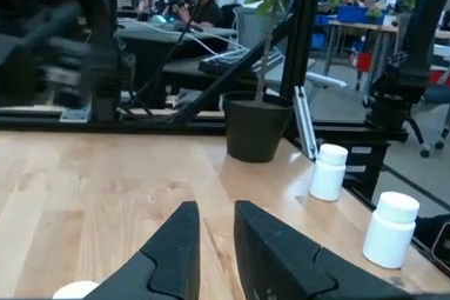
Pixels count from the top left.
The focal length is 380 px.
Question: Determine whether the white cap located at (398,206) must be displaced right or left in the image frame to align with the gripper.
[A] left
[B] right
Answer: A

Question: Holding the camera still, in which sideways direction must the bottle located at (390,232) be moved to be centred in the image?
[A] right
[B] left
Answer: B

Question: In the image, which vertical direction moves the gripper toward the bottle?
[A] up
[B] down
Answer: B

